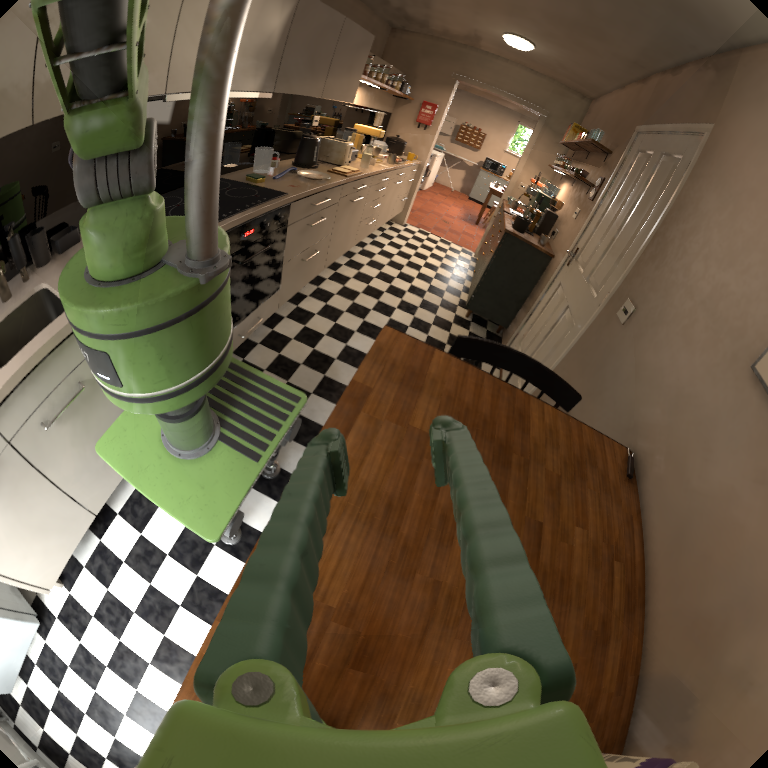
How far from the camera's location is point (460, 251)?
147.72 inches

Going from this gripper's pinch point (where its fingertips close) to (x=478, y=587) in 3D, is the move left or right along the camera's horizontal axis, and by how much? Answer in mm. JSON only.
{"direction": "right", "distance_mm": 22}

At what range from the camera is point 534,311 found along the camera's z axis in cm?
212.2

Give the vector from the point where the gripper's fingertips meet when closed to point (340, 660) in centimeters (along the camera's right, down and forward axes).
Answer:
(-5.7, 29.3, 6.0)

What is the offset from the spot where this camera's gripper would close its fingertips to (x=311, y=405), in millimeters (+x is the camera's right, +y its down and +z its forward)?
(-389, 65, 1438)

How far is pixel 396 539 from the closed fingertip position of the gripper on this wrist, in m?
0.259

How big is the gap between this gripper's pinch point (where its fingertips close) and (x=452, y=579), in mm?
305

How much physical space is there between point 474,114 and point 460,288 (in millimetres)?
5857

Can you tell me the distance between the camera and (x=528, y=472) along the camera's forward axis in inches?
22.19

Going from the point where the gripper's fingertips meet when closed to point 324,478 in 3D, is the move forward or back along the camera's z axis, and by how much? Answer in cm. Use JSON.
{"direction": "back", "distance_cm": 6.0}

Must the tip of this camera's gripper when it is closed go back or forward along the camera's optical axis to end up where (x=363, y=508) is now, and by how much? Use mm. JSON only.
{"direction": "forward", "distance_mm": 210}

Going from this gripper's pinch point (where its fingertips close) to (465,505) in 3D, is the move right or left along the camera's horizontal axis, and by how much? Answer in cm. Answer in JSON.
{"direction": "right", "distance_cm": 2.8}

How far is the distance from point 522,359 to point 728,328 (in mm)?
670

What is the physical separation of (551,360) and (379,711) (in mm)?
1673

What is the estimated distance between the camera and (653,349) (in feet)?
2.473

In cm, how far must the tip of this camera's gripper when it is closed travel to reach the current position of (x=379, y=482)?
26.6

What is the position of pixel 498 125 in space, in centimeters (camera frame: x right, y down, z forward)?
(262.2, -591.9, 530.2)

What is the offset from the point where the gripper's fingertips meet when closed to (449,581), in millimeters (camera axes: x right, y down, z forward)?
(91, 236, 166)

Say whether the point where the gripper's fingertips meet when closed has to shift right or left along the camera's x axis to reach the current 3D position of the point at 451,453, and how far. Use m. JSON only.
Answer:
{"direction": "right", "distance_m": 0.035}

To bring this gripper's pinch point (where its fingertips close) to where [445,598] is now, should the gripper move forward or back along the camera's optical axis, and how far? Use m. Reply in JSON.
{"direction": "forward", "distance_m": 0.147}
